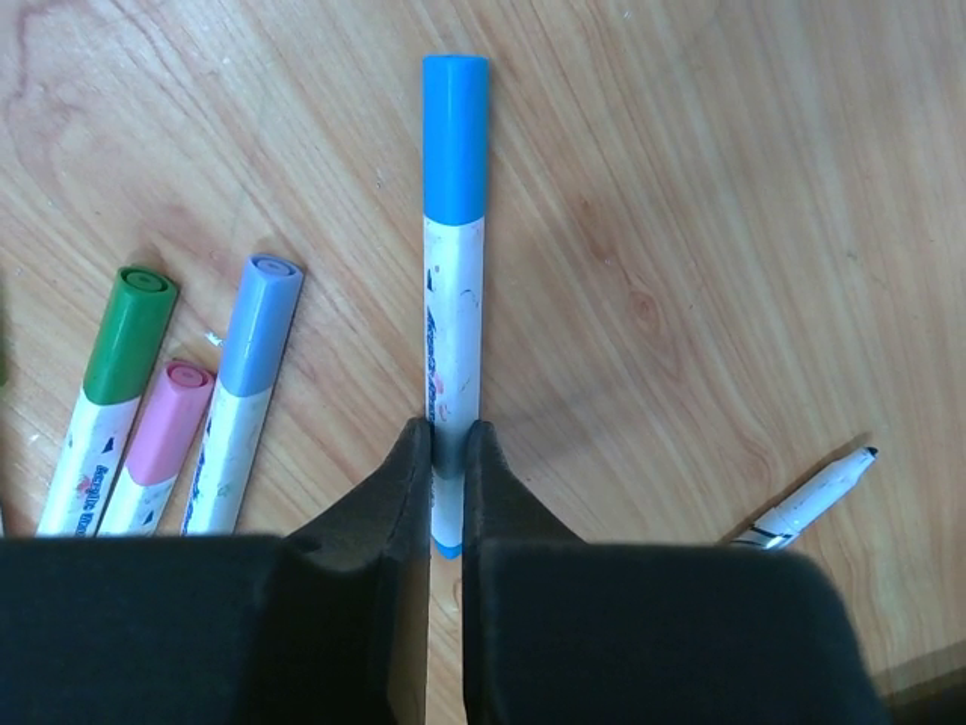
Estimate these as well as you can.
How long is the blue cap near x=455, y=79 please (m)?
0.030 meters
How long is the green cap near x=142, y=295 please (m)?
0.032 meters
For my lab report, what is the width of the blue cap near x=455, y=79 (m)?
0.012 meters
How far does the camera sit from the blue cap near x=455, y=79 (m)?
0.105 meters
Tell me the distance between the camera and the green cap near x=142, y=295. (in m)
0.123 meters
